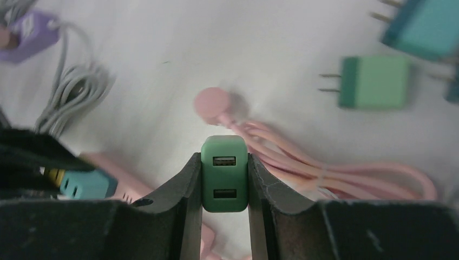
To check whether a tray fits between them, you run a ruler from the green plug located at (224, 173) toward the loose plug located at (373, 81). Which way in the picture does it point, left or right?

right

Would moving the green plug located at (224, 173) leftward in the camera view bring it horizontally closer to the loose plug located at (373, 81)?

no

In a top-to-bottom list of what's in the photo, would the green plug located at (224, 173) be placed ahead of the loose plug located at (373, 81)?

no

